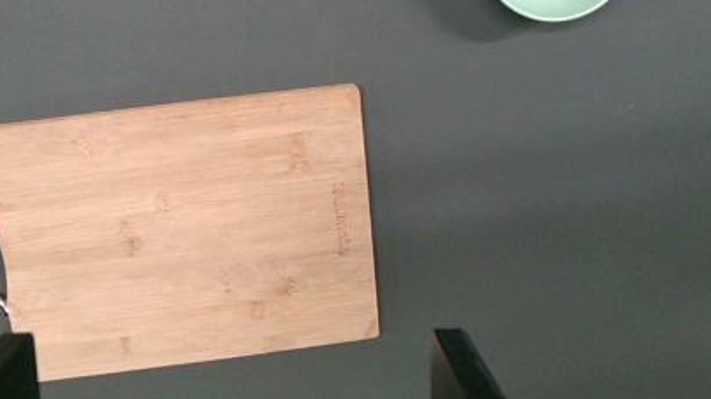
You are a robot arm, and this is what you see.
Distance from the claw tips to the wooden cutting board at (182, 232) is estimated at 0.442 m.
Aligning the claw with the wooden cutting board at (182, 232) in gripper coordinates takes 0.076 m to the left and 0.076 m down.
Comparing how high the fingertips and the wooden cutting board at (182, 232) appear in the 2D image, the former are lower.
